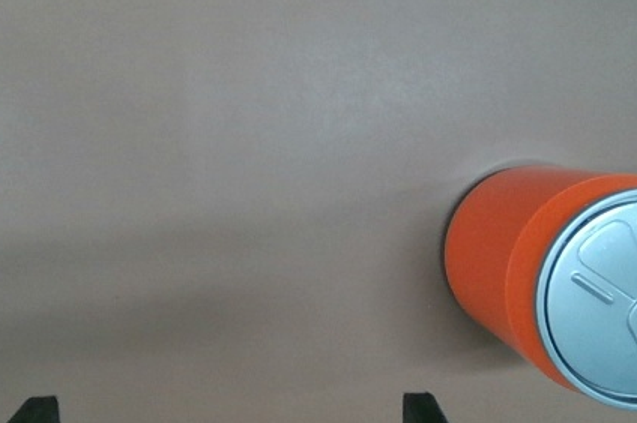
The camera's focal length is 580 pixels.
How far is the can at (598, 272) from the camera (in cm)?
43.0
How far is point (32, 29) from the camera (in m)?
0.593
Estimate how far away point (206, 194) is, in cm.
60.8
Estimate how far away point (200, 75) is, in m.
0.597
